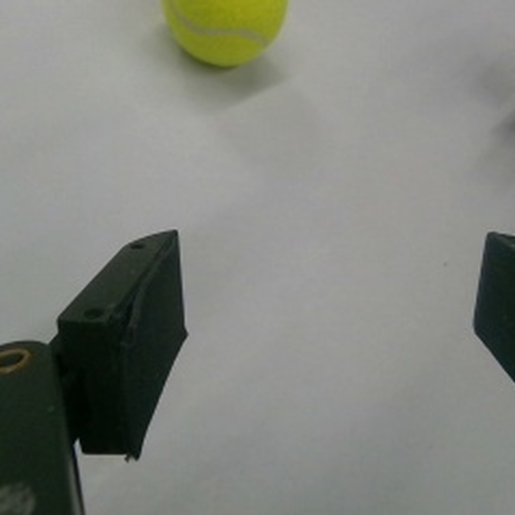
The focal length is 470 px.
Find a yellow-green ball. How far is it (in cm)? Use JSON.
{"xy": [224, 31], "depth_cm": 22.8}
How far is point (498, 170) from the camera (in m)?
0.31
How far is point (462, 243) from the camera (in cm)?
26.7
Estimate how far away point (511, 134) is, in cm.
33.0
